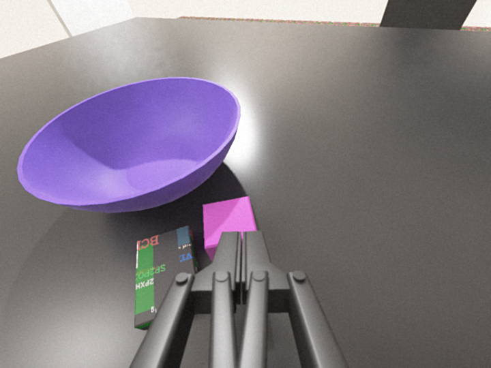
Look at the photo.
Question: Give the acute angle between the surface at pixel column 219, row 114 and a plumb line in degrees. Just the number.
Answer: 33

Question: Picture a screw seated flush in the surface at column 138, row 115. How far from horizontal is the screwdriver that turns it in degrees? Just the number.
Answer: 36

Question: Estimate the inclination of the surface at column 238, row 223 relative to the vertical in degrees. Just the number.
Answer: 90

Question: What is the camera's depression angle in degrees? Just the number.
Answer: 49

